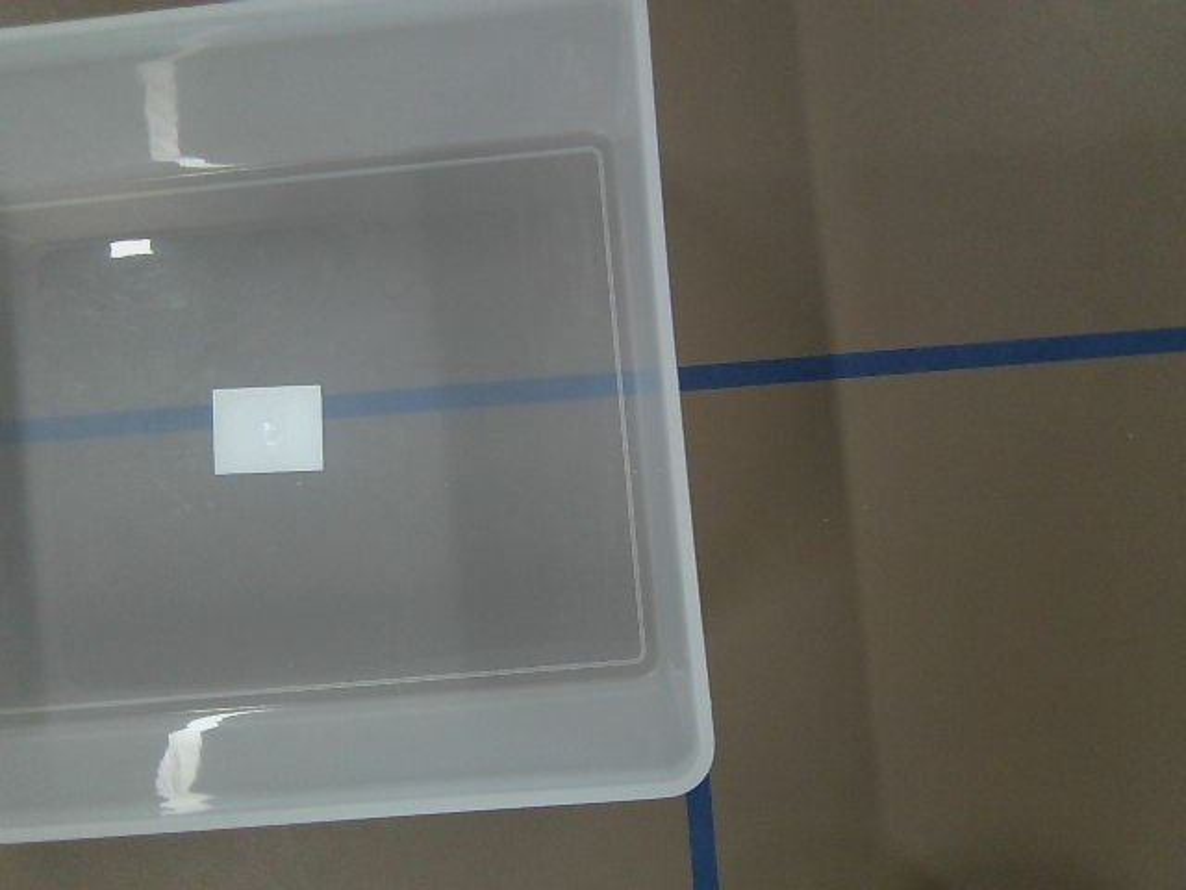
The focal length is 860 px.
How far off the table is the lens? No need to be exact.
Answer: around 346 mm
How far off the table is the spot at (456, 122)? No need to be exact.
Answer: around 15 mm
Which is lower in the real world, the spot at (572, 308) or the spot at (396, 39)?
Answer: the spot at (572, 308)
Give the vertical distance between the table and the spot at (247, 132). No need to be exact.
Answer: around 26 mm
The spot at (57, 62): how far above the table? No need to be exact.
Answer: around 88 mm
